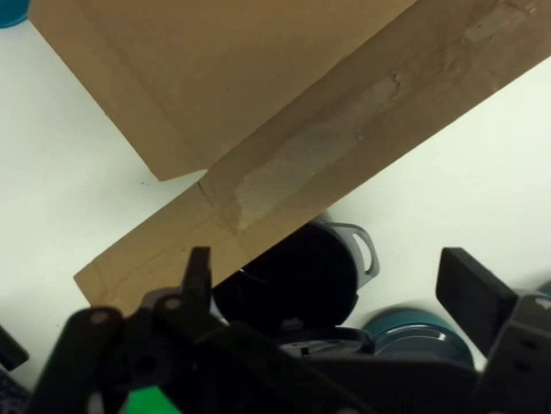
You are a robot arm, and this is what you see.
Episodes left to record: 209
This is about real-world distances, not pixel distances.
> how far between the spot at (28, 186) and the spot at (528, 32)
39.5 cm
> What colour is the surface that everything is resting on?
The surface is white.
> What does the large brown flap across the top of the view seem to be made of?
Cardboard
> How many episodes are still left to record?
209 episodes
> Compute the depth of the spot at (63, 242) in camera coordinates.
40.0 cm
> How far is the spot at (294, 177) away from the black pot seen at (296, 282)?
16.1 cm
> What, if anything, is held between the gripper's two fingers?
Nothing appears to be held between the gripper's fingers.
